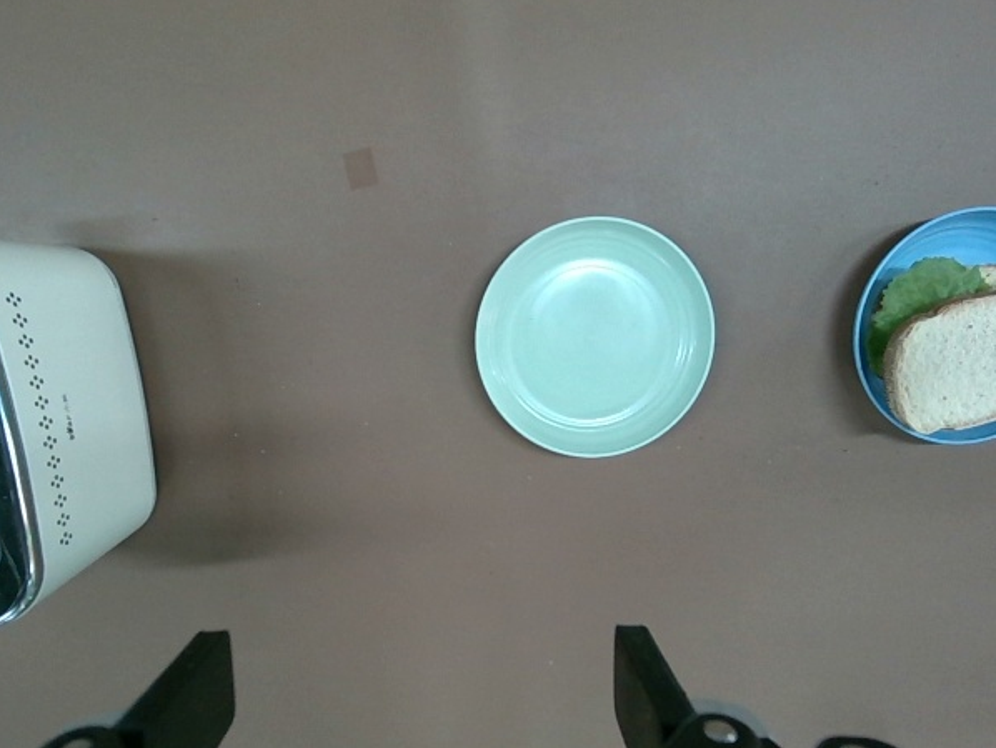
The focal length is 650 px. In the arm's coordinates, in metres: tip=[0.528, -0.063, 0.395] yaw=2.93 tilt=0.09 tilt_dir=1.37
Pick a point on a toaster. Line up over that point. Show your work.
Toaster: pixel (42, 473)
Spot straight below the gripper: (455, 389)
Error right in the image: about -0.259 m
Error up in the image: about -0.022 m
Image right, in the arm's axes = (cos(yaw), sin(yaw)) = (cos(2.93), sin(2.93)) = (-0.978, 0.210)
Image up, in the arm's axes = (-sin(yaw), cos(yaw)) = (-0.210, -0.978)
Move = error right * image right + error up * image up = -0.259 * (-0.978, 0.210) + (-0.022) * (-0.210, -0.978) = (0.258, -0.033) m
Goal = tip + move = (0.528, -0.063) + (0.258, -0.033) = (0.786, -0.096) m
Length of the move = sqrt(0.258^2 + (-0.033)^2) = 0.260 m
Lined up already (within 0.02 m)? 0.260 >= 0.02, so no
